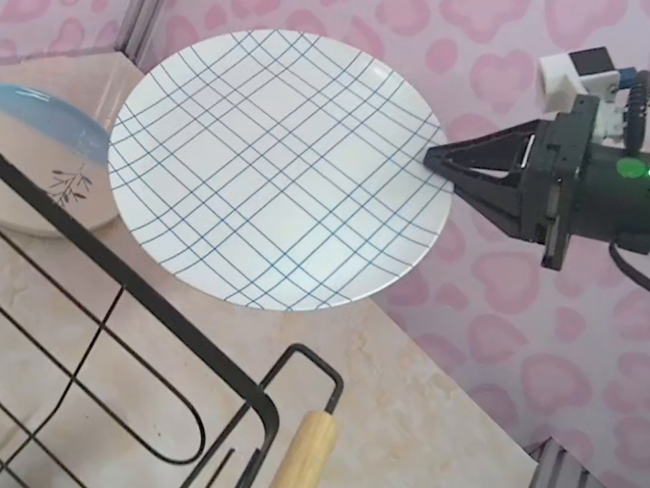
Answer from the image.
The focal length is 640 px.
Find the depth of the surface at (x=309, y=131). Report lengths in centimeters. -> 48.2 cm
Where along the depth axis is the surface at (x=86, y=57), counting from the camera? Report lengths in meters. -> 0.798 m
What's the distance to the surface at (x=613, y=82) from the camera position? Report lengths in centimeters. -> 46.9 cm
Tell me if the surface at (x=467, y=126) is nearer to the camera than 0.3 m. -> No
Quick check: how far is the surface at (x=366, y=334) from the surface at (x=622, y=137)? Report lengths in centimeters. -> 35.2 cm
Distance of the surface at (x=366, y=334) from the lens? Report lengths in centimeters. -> 73.3 cm
